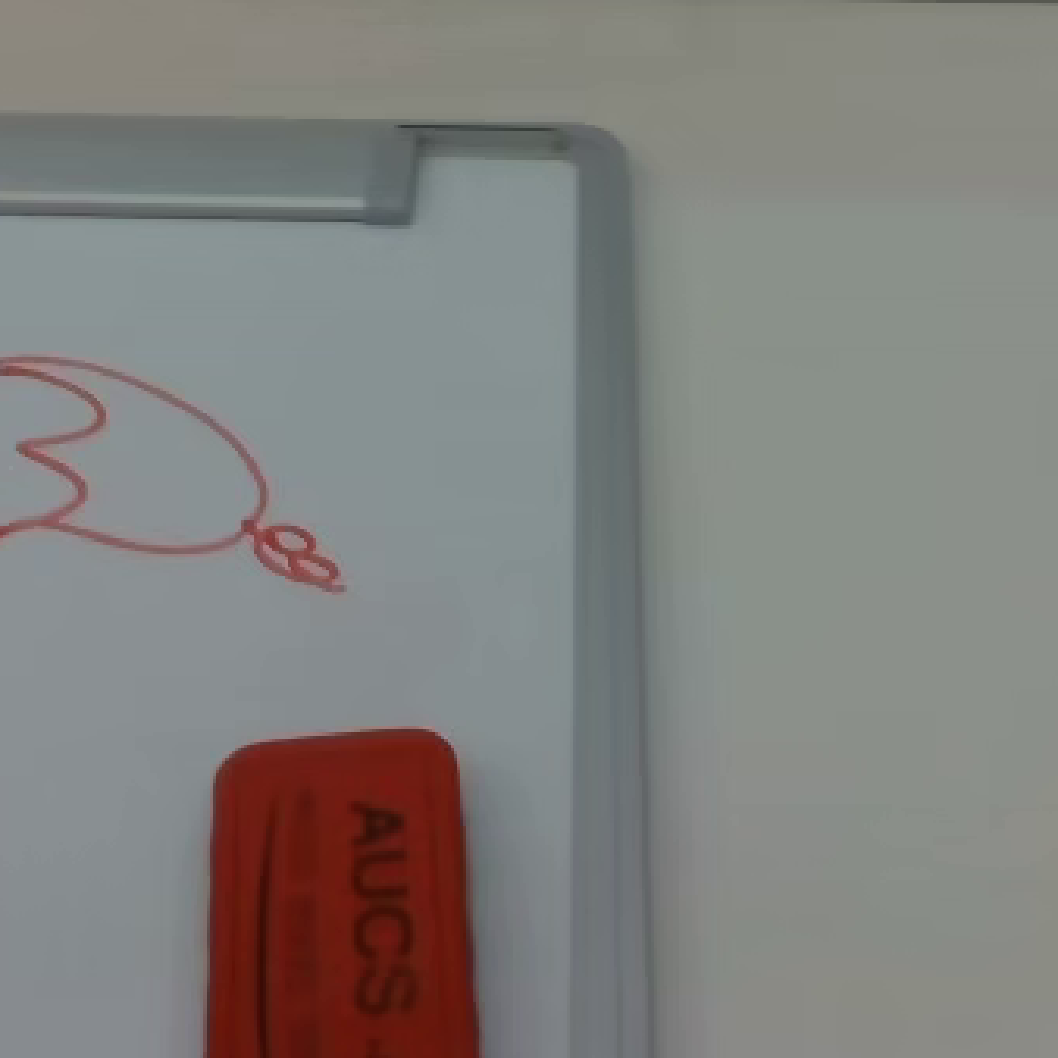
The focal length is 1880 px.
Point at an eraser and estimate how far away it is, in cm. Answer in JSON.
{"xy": [336, 856], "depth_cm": 41.5}
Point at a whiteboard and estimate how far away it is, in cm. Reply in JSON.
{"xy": [380, 370], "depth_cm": 55.2}
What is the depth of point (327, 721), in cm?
46.7
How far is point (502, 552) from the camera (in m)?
0.503
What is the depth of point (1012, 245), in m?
0.590
